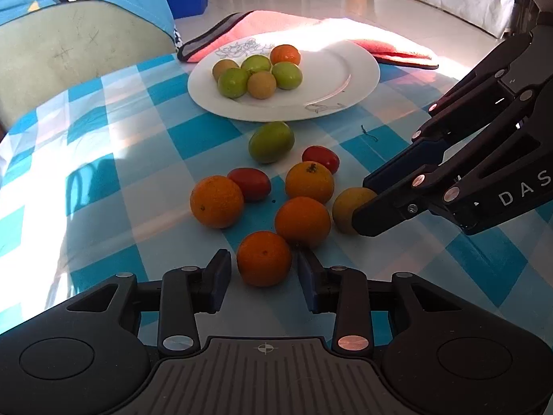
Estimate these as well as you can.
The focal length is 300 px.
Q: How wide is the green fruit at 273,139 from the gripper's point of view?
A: 3.5 cm.
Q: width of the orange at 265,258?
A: 2.8 cm.
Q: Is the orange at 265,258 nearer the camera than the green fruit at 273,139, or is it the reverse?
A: The orange.
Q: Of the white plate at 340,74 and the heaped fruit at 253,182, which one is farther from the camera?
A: The white plate.
